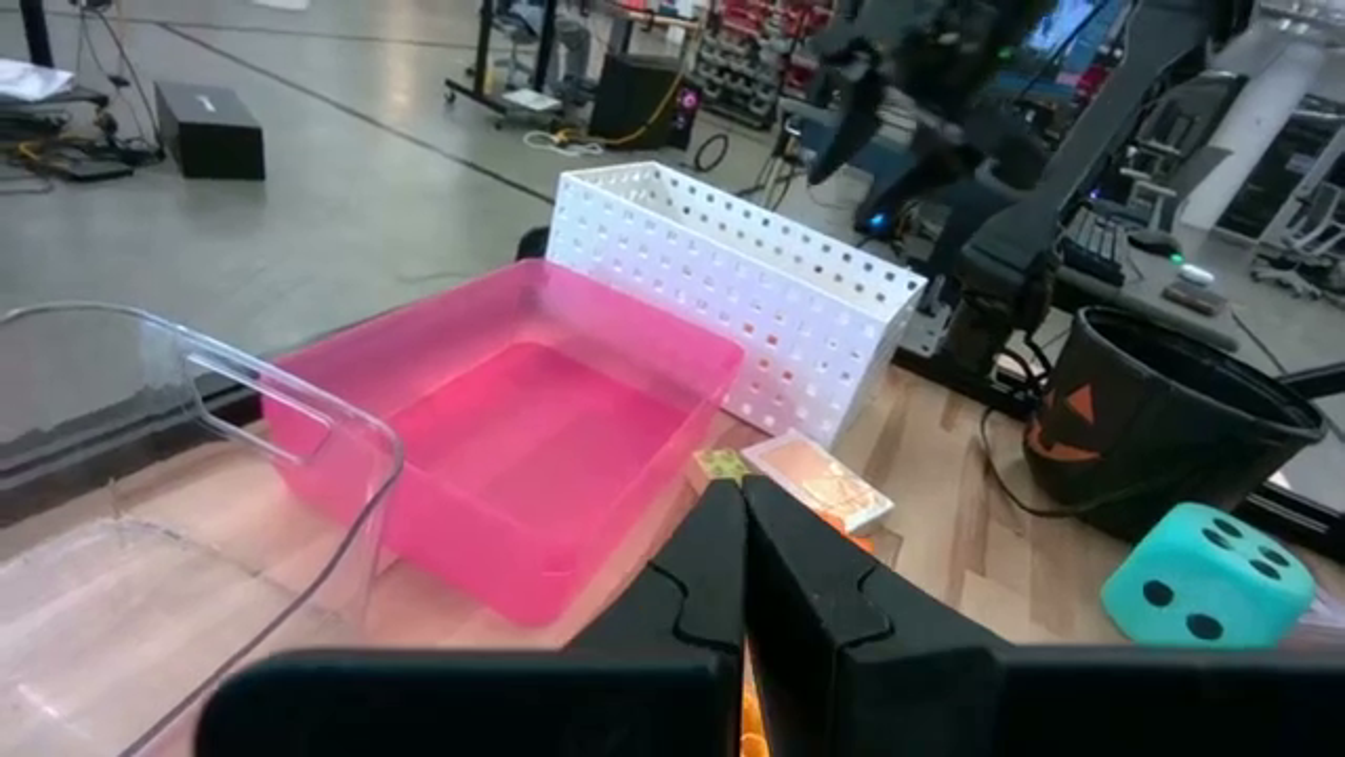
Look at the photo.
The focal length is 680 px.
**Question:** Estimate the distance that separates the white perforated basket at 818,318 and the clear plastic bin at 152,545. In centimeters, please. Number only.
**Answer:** 38.9

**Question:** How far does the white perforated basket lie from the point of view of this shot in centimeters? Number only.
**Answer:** 46.4

